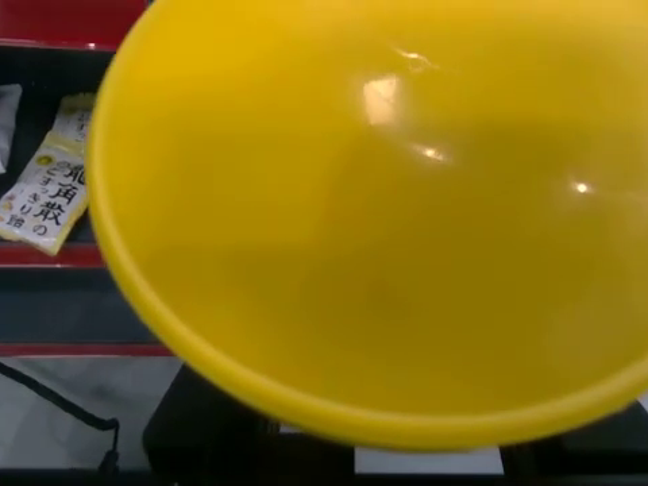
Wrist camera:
Question: Is pixel 81,257 farther from the camera than pixel 29,411? Yes or no?
Answer: No.

Question: How far is pixel 81,257 from pixel 23,392? Tell me briefly.
Answer: Straight line: 0.578 meters.

Question: how far between pixel 18,348 and pixel 6,300
Tell me briefly.
Answer: Just about 0.117 meters.

Question: In this picture, how far from the camera is pixel 24,371? Answer in a sentence.
Answer: That's 1.062 meters.

